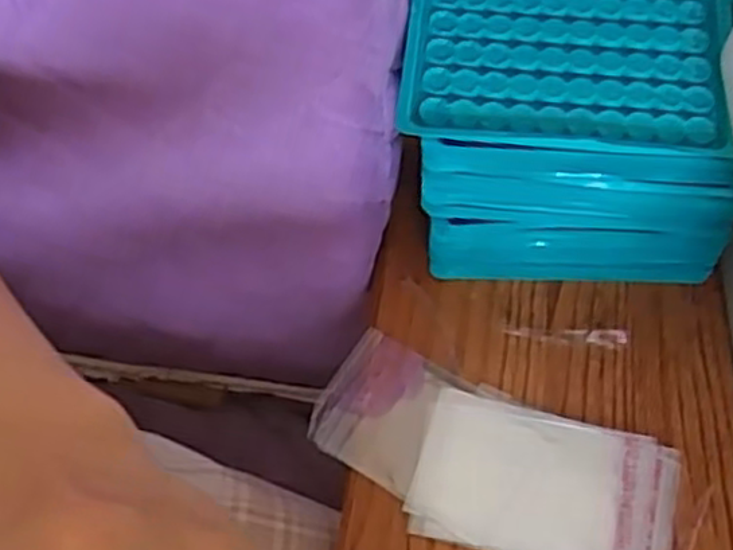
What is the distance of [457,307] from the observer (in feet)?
1.38

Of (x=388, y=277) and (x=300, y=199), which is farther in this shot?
(x=388, y=277)

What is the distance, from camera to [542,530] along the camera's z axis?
0.36 metres

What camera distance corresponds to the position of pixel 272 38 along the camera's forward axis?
1.045 feet

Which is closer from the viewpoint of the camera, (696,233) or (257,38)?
(257,38)

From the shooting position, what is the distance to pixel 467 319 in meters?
0.42

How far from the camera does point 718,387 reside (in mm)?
395

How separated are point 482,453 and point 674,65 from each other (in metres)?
0.18

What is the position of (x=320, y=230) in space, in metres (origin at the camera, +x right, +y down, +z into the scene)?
(-0.020, -0.019, 0.393)

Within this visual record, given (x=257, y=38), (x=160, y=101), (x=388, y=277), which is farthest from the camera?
(x=388, y=277)

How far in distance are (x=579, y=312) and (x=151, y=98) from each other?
0.21m

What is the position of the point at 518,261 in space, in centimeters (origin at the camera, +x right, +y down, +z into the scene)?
(6.9, -0.6, 40.4)

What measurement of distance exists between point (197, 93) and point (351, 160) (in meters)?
0.07

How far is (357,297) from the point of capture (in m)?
0.44

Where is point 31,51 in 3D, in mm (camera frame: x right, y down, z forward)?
(-125, -83, 341)

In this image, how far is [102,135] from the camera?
0.37 metres

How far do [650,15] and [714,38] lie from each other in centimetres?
2.8

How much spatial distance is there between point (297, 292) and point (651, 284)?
0.17 m

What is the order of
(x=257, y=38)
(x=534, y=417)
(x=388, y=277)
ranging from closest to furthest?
1. (x=257, y=38)
2. (x=534, y=417)
3. (x=388, y=277)

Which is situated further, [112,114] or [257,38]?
[112,114]

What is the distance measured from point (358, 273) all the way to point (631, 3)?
169 millimetres

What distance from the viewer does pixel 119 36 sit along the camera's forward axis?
33.0cm

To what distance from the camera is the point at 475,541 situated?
364mm
